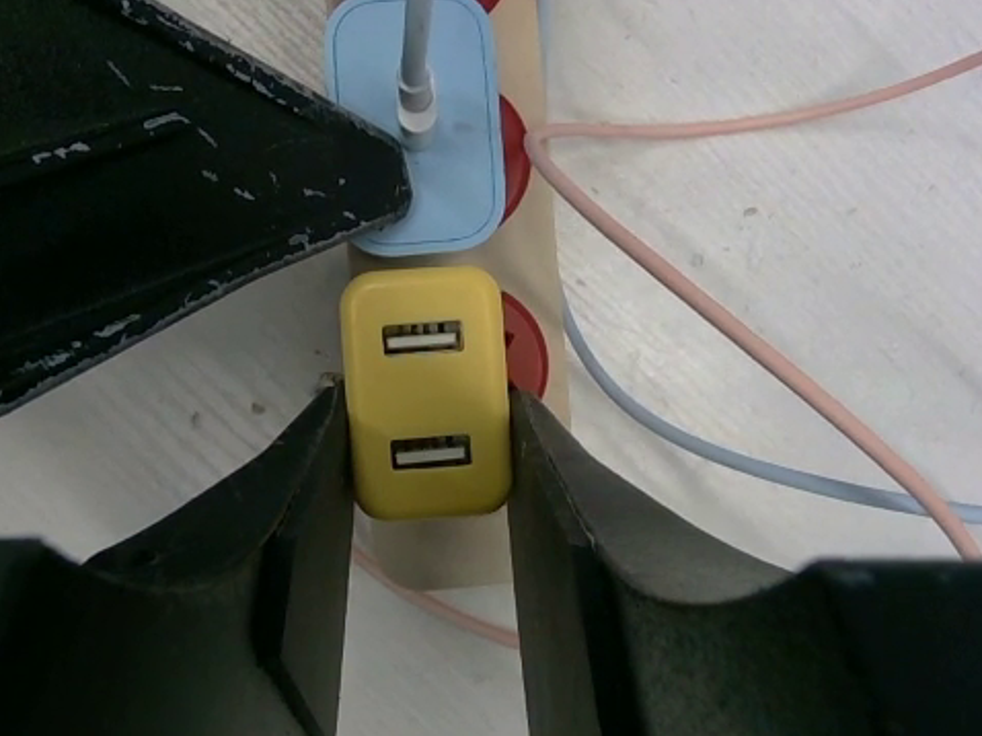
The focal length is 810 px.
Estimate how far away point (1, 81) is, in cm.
9.0
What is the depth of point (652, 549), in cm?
7.7
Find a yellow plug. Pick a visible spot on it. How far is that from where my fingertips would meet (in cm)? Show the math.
Where the fingertips would meet: at (432, 410), depth ≈ 14.9 cm
Yellow plug: at (424, 350), depth ≈ 12.5 cm
Ahead = object depth − fingertip depth = 12.5 − 14.9 = -2.4 cm
Right of the fingertips ≈ -0.1 cm
Down from the fingertips ≈ -1.2 cm
Total distance = √(ahead² + right² + down²) = √((-2.4)² + (-0.1)² + (-1.2)²) = 2.7 cm
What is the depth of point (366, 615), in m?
0.202
